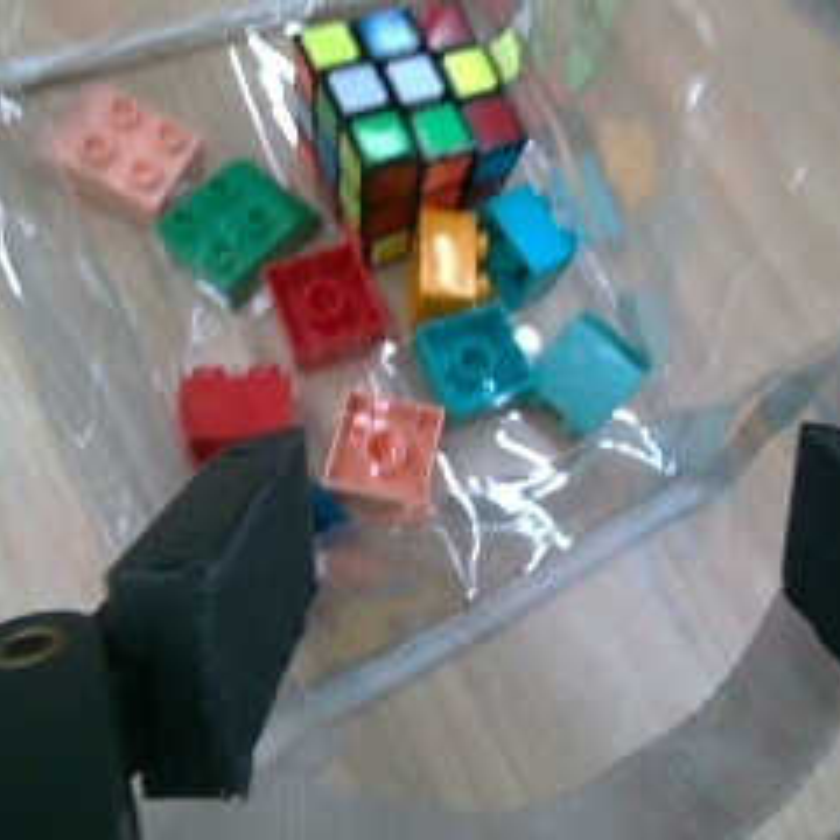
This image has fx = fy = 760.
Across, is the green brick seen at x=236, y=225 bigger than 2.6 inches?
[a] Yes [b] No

b

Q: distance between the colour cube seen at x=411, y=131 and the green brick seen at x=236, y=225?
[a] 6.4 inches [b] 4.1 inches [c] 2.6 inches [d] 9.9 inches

c

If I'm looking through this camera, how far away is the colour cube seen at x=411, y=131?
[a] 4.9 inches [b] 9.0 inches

b

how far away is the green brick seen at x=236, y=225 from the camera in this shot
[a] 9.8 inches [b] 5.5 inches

a

